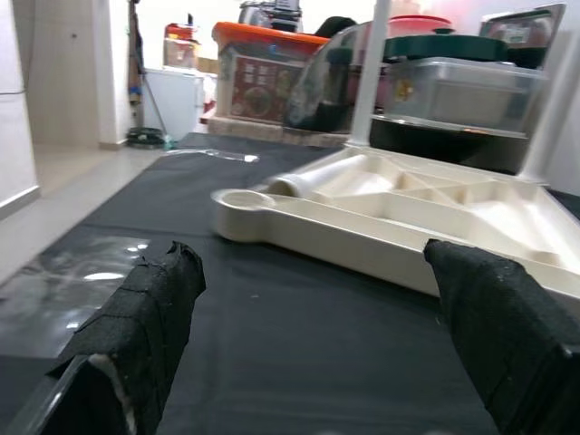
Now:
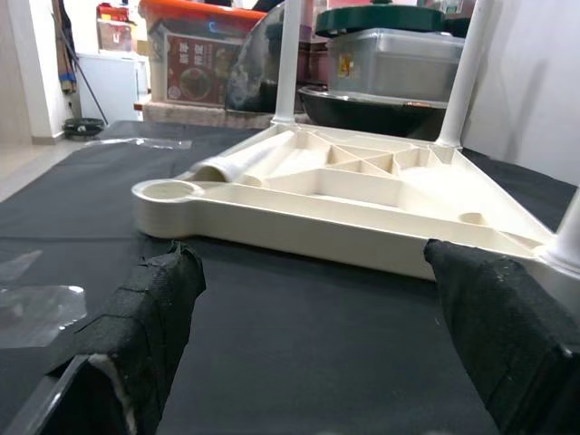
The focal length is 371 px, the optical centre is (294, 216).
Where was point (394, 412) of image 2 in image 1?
[462, 404]
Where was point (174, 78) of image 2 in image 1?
[238, 96]
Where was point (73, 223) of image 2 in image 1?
[169, 221]
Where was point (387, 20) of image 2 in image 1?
[449, 49]
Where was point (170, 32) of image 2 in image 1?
[239, 54]
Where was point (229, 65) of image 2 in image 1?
[290, 86]
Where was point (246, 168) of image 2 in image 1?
[316, 185]
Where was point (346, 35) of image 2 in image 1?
[406, 62]
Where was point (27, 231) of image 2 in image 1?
[134, 224]
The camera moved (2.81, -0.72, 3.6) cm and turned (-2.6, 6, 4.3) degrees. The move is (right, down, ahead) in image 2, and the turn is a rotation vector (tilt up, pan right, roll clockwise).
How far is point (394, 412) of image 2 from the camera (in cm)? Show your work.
Same point in image 1: (462, 404)
Lens distortion: small
Corrected for the turn = (462, 404) rotated by (2.6, -6, -4.3) degrees = (426, 365)
Disparity in y = 365 - 412 = -47 px
Pixels from centre = 365 - 216 = 149 px
Depth = (focal length * move down - pixels from centre * move ahead) / disparity = (371 * (-0.72) - 149 * 3.6) / (-47) = (-267.12 - 536.4) / (-47) = -803.52 / (-47) = 17.1 cm
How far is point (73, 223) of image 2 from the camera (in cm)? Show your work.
Same point in image 1: (169, 221)
Lens distortion: small
Corrected for the turn = (169, 221) rotated by (2.6, -6, -4.3) degrees = (124, 215)
Disparity in x = 124 - 73 = 51 px
Pixels from centre = 124 - 294 = -170 px
Depth = (focal length * move right - pixels from centre * move ahead) / disparity = (371 * 2.81 - (-170) * 3.6) / 51 = (1042.51 - (-612)) / 51 = 1654.51 / 51 = 32.4 cm
